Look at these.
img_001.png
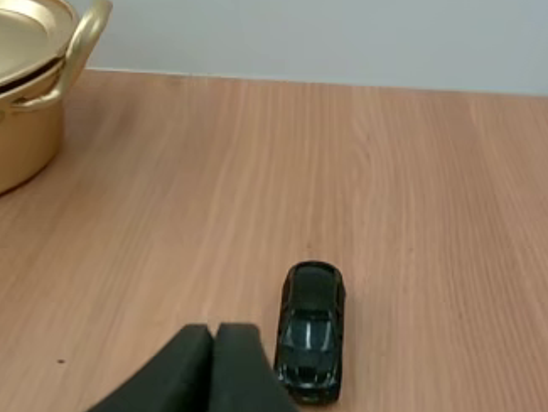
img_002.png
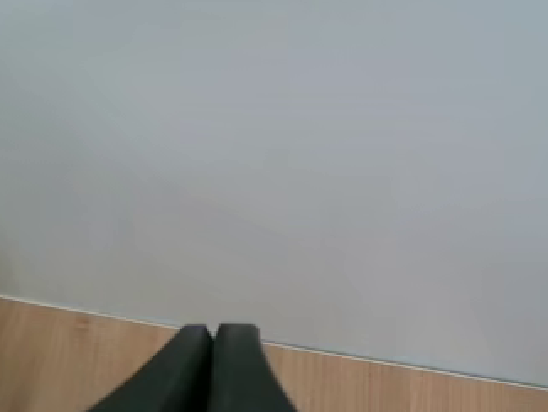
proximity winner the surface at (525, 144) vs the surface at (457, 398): the surface at (525, 144)
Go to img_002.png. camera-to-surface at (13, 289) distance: 42.8cm
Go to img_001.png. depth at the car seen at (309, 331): 26.2cm
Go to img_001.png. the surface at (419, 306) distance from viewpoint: 30.1cm
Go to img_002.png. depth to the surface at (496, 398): 42.3cm
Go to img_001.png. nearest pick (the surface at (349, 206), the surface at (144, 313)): the surface at (144, 313)
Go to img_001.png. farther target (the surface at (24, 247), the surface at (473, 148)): the surface at (473, 148)
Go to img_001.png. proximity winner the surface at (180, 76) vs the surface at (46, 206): the surface at (46, 206)
